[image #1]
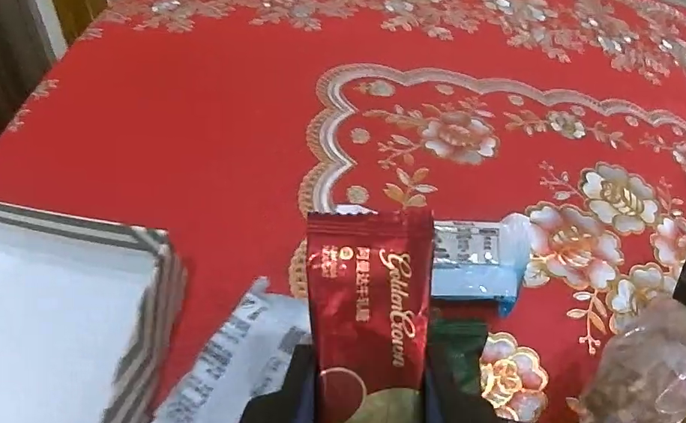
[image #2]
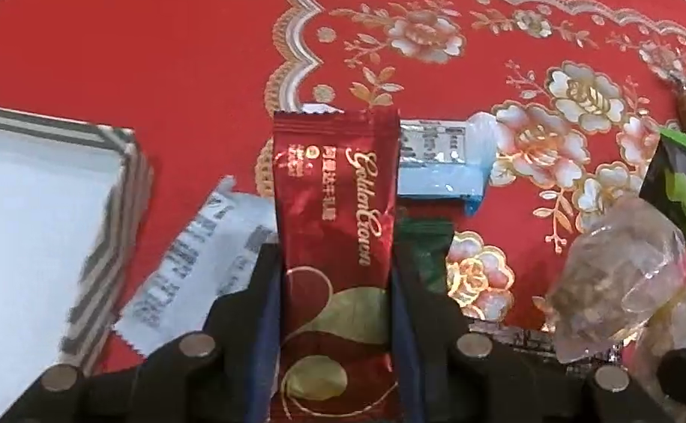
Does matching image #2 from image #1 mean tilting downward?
yes
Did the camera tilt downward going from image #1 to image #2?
yes
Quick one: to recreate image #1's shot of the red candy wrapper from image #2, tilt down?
no
